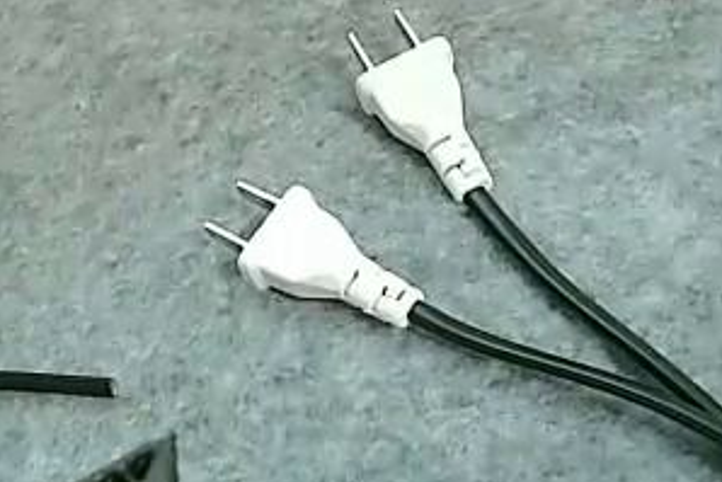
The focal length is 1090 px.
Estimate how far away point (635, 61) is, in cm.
25.1
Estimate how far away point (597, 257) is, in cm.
22.8
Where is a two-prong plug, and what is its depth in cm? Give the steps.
Pixel: (301, 255)
Opposite edges: (287, 292), (346, 228)
Apparent size = sqrt((346 - 287)**2 + (292 - 228)**2) = 87 px
Physical size ~ 1.9 cm
Distance = focal length * physical size / apparent size = 1090 * 1.9 / 87 = 23.8 cm
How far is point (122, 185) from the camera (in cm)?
27.6
